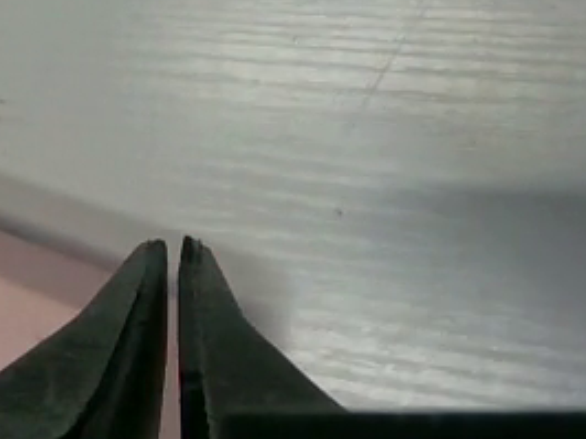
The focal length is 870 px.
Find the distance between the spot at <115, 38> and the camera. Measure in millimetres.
201 mm
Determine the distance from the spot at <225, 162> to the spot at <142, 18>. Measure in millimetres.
39 mm
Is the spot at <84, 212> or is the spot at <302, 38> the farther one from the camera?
The spot at <84, 212>
